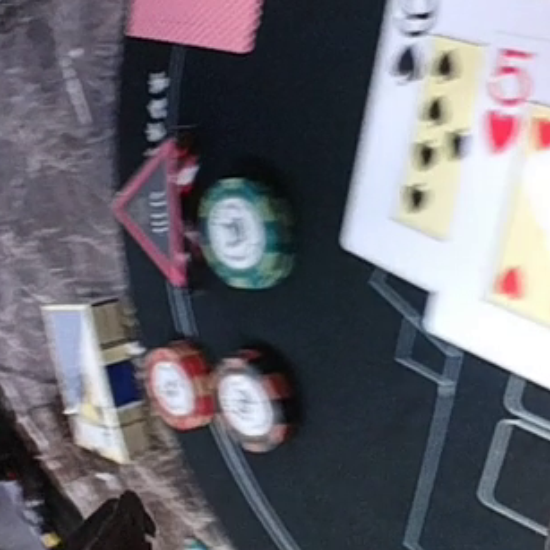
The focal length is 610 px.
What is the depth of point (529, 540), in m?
0.166
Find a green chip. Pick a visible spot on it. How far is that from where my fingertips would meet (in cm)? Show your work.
Where the fingertips would meet: at (349, 534), depth: about 9.4 cm
Green chip: at (246, 221), depth: about 21.2 cm
Forward = object depth - fingertip depth = 21.2 - 9.4 = 11.8 cm
Right of the fingertips: about -3.5 cm
Down from the fingertips: about -5.3 cm
Distance = sqrt(forward^2 + right^2 + down^2) = sqrt(11.8^2 + (-3.5)^2 + (-5.3)^2) = 13.4 cm
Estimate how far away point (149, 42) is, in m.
0.256
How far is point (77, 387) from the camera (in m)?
0.325
